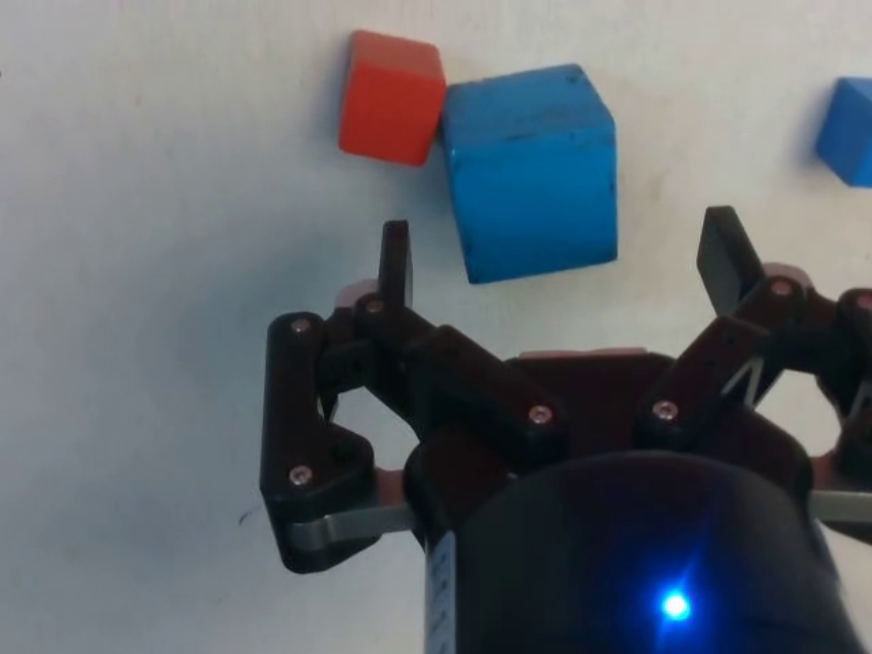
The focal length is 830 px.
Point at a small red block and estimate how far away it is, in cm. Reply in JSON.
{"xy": [393, 100], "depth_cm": 25.4}
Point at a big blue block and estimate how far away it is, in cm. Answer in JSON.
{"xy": [530, 169], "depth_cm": 25.0}
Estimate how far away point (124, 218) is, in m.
0.31
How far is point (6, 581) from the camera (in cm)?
42.0
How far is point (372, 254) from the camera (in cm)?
32.4
